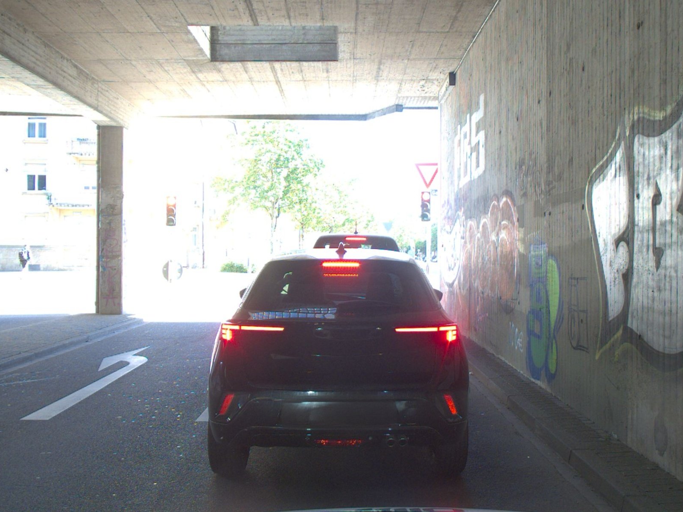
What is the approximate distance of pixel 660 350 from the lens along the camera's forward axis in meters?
4.75

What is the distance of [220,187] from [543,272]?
58.6 m

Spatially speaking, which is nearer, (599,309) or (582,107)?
(599,309)

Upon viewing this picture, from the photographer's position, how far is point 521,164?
858 cm

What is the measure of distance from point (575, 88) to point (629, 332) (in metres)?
2.44

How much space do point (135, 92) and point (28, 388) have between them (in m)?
8.69

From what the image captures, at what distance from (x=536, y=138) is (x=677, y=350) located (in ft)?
12.6

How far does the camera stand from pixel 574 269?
259 inches

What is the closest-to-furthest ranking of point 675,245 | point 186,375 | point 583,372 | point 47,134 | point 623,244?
point 675,245 → point 623,244 → point 583,372 → point 186,375 → point 47,134

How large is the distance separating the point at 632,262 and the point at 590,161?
127 centimetres

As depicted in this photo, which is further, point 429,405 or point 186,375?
point 186,375

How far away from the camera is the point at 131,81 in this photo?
13987 millimetres

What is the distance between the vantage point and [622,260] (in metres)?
5.48

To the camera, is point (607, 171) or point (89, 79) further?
point (89, 79)

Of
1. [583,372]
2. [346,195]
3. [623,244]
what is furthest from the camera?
[346,195]

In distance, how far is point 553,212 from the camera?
7.24 meters

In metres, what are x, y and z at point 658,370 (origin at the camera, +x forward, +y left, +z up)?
(4.78, -2.24, -0.77)

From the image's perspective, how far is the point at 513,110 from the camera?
354 inches

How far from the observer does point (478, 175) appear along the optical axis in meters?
11.4

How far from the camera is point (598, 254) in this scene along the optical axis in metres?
5.97

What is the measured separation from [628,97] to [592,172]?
925 mm

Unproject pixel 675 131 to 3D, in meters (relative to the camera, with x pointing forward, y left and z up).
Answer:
(4.55, -2.25, 0.80)

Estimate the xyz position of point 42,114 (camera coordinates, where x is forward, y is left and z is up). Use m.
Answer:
(17.62, 7.49, 3.37)
